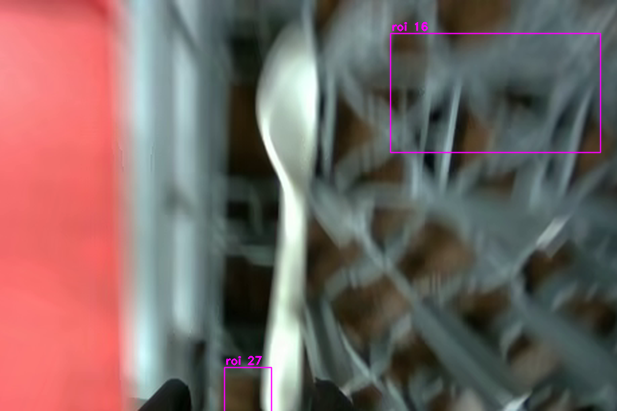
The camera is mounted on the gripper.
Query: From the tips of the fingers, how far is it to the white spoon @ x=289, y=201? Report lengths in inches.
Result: 3.8
